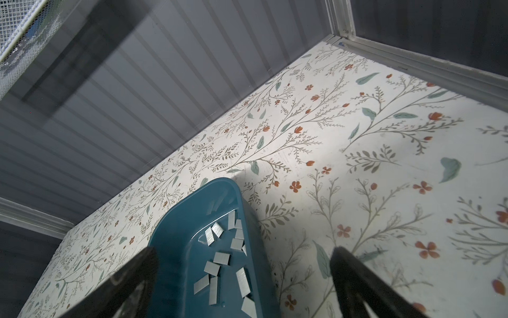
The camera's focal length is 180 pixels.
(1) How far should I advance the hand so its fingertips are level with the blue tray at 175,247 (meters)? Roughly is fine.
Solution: I'd say 0.13 m.
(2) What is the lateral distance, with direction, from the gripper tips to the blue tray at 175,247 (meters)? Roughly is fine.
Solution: Roughly 0.11 m left for the blue tray at 175,247.
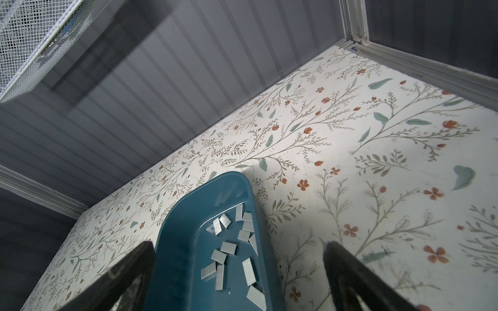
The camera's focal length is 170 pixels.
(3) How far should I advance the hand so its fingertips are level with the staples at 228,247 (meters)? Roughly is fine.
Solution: I'd say 0.10 m.
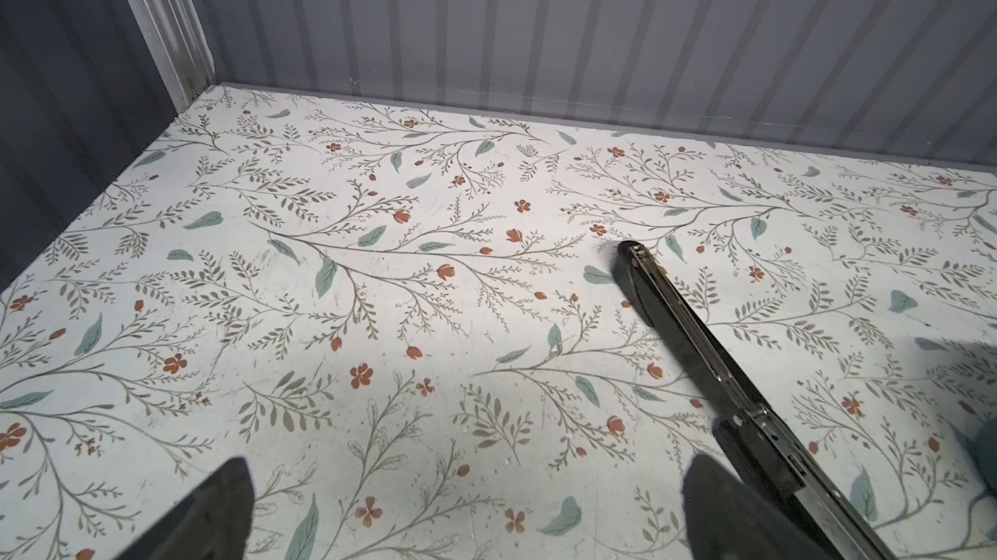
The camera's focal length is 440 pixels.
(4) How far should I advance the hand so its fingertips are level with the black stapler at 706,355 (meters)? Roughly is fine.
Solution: I'd say 0.17 m.
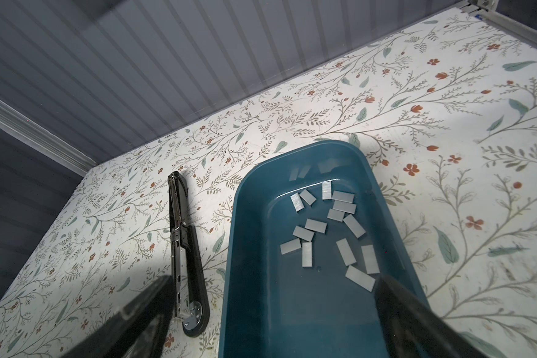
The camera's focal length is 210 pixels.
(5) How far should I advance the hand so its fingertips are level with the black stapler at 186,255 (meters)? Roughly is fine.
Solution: I'd say 0.16 m.
